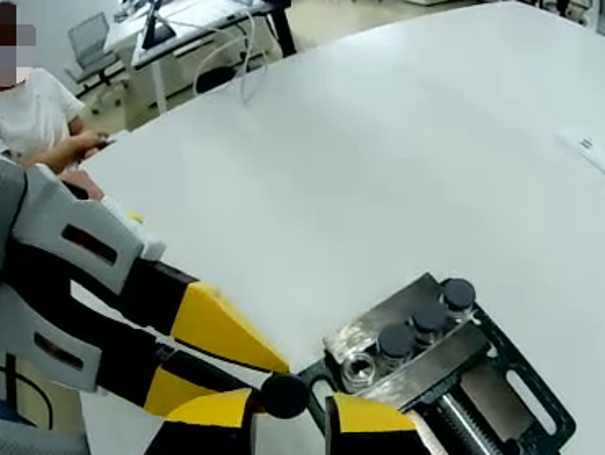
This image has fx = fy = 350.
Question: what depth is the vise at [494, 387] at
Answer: approximately 16.9 cm

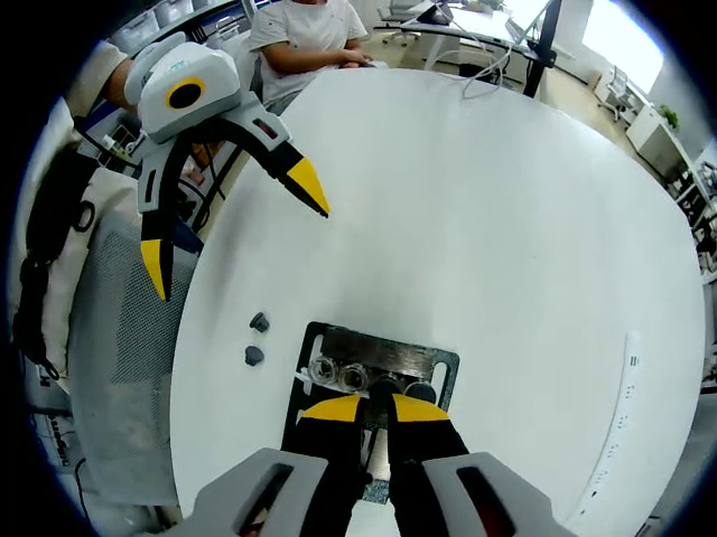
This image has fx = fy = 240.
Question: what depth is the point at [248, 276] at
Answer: approximately 23.7 cm

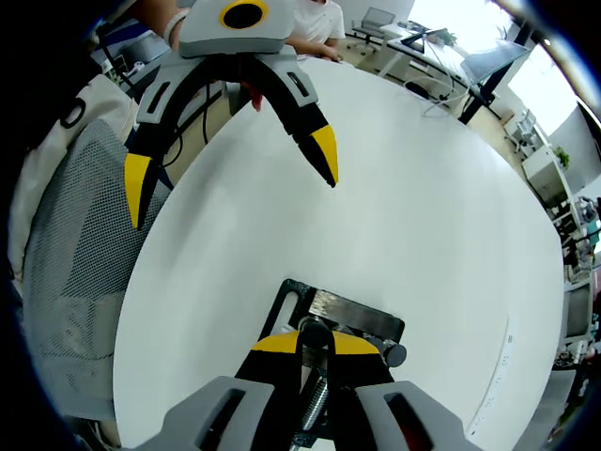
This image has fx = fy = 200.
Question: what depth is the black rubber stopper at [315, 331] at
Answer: approximately 12.0 cm

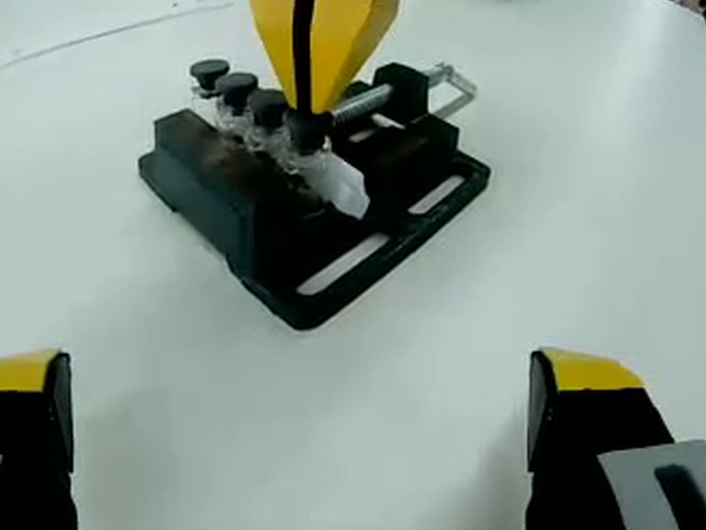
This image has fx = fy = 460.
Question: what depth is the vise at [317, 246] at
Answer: approximately 19.2 cm

